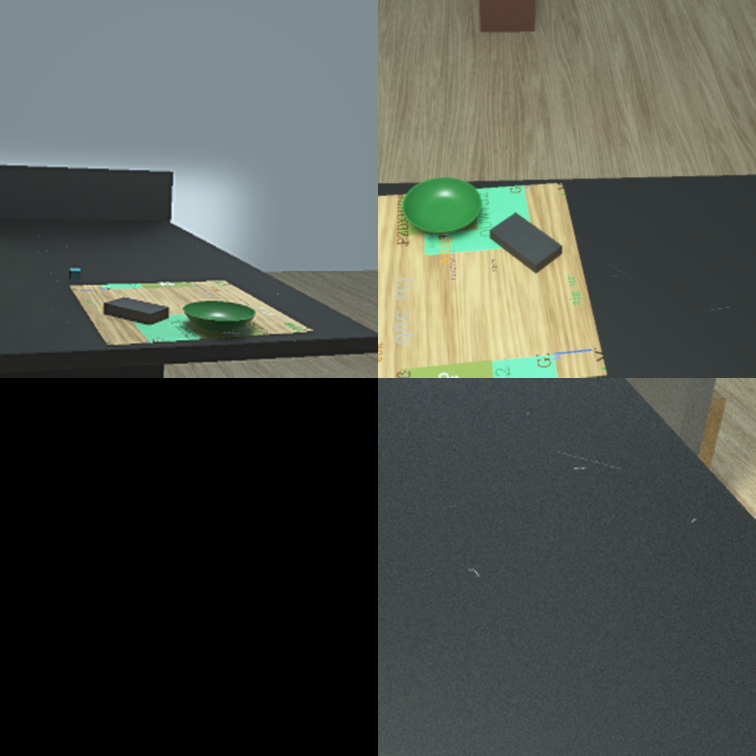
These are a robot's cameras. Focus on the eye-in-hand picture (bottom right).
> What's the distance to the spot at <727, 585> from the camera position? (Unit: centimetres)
~21.4 centimetres.
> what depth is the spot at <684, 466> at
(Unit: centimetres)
~29.0 centimetres.
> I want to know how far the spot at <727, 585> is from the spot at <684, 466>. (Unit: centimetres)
~9.7 centimetres.
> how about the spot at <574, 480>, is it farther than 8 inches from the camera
Yes.
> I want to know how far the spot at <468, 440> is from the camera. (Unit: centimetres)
~31.2 centimetres.
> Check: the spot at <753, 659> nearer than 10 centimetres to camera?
No.
